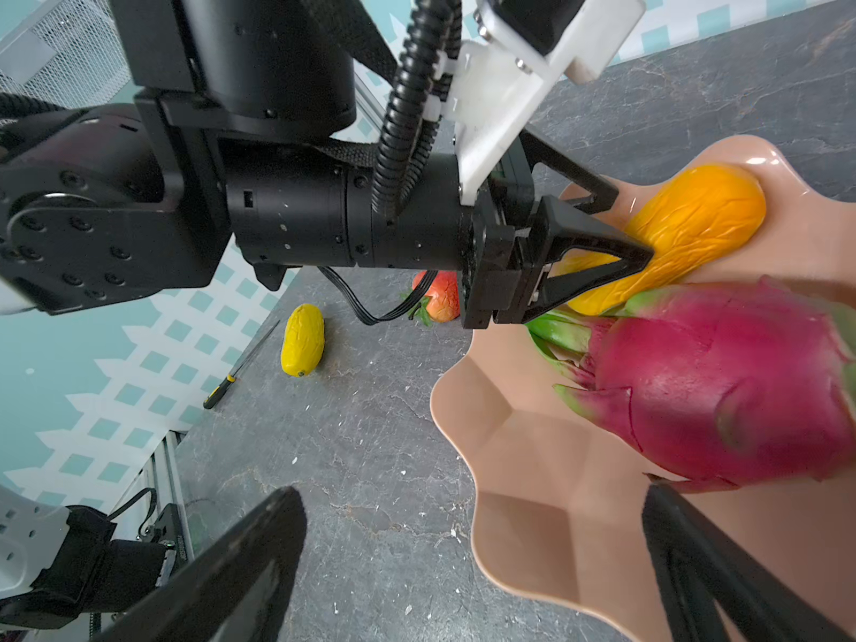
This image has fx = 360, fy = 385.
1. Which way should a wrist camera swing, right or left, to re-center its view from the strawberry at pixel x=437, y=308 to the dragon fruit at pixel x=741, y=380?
right
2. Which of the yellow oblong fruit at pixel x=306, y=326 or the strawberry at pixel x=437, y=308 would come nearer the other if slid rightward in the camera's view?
the yellow oblong fruit
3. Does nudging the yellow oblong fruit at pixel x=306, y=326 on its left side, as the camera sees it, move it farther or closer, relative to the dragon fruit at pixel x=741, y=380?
closer
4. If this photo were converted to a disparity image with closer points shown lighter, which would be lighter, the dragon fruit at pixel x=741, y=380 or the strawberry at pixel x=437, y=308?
the dragon fruit
